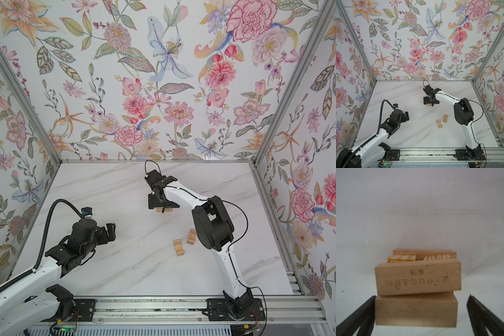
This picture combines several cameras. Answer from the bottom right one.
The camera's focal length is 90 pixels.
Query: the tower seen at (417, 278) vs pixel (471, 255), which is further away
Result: The more distant is pixel (471, 255).
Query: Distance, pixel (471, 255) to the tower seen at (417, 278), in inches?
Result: About 3.3 inches apart.
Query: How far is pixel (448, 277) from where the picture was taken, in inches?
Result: The camera is 3.3 inches from pixel (448, 277).
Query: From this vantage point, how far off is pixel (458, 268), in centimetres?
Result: 8.2 centimetres.
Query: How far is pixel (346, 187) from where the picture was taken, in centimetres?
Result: That's 11.4 centimetres.
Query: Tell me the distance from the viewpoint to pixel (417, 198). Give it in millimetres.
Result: It's 115 millimetres away.
